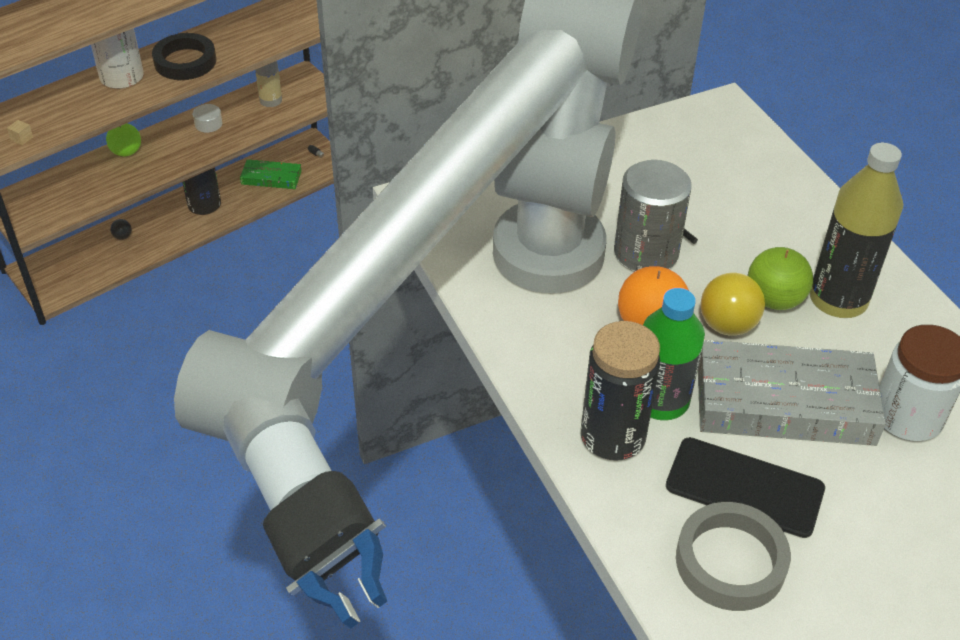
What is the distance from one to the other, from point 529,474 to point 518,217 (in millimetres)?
770

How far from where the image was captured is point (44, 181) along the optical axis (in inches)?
88.40

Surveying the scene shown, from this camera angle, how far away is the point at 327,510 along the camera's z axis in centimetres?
103.0

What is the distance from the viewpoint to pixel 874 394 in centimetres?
123.5

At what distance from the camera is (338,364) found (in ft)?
7.216

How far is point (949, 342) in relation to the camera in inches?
46.92

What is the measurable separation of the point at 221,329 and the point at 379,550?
51.11 inches

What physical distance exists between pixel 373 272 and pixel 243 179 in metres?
1.398

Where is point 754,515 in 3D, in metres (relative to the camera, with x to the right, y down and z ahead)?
(0.253, 0.180, 1.150)

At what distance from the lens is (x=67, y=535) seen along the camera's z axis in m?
1.952

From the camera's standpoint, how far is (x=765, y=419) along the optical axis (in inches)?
48.07

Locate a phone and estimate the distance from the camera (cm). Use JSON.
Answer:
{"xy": [746, 484], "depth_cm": 119.2}

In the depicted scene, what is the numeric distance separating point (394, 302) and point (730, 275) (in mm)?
636

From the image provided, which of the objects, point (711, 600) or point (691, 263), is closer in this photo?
point (711, 600)

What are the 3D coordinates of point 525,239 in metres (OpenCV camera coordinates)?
(0.050, -0.088, 1.364)

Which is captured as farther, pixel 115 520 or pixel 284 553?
pixel 115 520

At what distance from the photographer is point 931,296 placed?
1.378 m

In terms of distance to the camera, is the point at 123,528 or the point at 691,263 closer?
the point at 691,263
